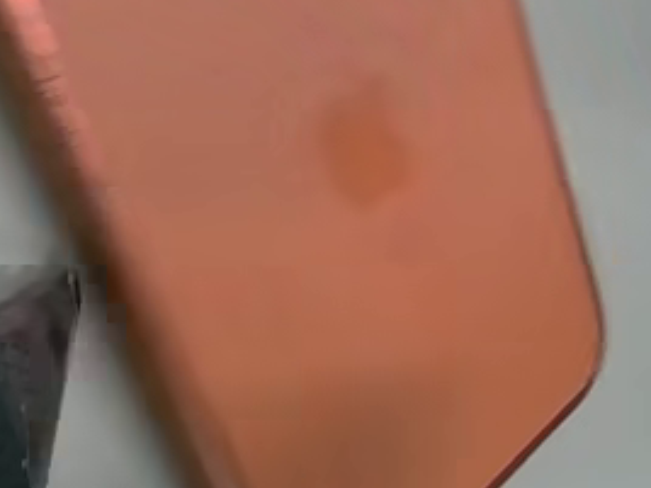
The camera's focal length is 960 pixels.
1. Determine whether point column 231, row 59 is located at a distance greater than 43mm from the camera. (Y/N)
Y
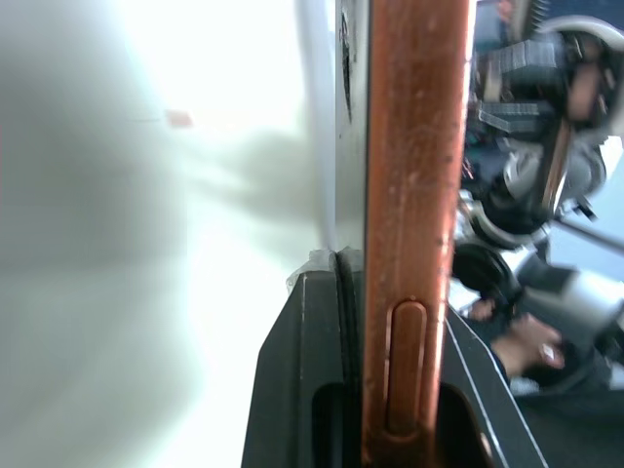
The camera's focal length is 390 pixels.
2. Determine whether point column 310, row 282 is located at a distance greater than 200mm from the camera. (Y/N)
N
